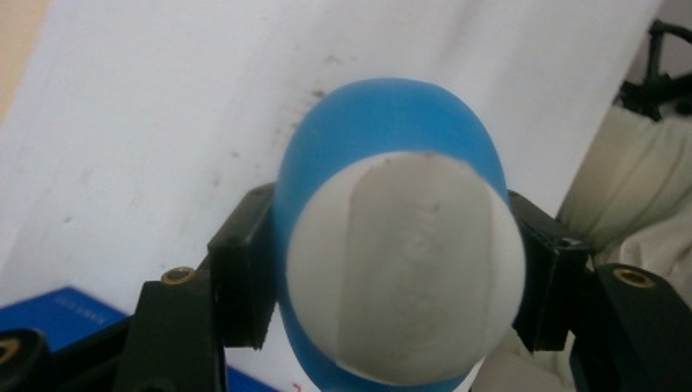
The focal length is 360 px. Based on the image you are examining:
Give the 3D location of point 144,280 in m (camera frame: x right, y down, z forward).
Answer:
(-0.190, 0.079, 0.332)

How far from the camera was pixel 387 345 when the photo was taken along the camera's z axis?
2.55 inches

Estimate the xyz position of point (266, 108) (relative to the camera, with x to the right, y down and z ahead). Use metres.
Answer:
(-0.072, -0.080, 0.321)

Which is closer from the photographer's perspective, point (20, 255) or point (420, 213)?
point (420, 213)

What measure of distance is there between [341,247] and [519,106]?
0.307m

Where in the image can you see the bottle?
[392, 147]

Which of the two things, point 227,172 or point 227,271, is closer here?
point 227,271

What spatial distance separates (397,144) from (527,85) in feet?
0.992

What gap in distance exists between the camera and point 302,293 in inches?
2.60

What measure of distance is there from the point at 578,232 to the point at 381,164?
1.764ft

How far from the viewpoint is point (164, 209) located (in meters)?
0.329

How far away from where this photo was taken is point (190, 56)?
1.055 ft

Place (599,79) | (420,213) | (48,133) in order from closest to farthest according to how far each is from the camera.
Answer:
(420,213) < (599,79) < (48,133)

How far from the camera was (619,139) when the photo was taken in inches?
16.67

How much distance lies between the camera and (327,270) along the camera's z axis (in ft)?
0.211

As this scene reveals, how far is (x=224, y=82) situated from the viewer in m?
0.322

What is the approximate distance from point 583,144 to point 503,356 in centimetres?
29.5

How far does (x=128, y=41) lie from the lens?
323 mm
